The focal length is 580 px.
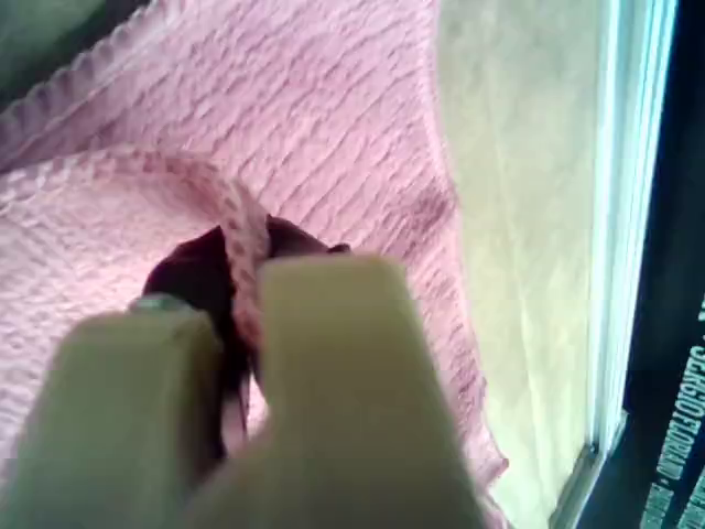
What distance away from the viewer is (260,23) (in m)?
0.106

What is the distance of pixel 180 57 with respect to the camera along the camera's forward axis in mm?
96

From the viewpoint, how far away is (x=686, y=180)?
359mm

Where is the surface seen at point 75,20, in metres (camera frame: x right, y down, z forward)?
(-0.037, -0.037, 0.084)

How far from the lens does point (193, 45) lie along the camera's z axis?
0.318ft

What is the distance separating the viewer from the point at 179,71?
0.318 ft

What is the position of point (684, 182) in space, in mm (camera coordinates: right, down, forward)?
(222, -57, 361)

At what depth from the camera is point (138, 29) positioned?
3.49 inches

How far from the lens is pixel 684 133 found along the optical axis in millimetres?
332

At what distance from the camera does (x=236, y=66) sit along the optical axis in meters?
0.105

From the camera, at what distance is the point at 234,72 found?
0.345 ft
